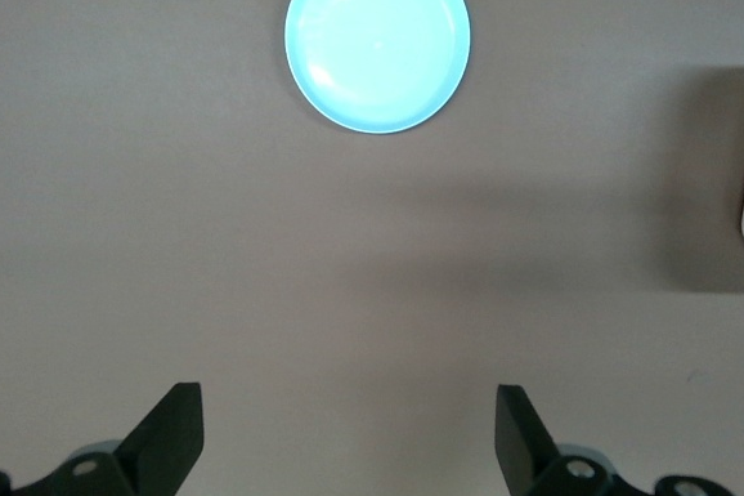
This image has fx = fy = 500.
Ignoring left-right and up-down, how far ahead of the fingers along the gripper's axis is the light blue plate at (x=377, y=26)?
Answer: 0.363 meters
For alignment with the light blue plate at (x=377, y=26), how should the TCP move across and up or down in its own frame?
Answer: right: 0.007 meters, then up: 0.233 meters
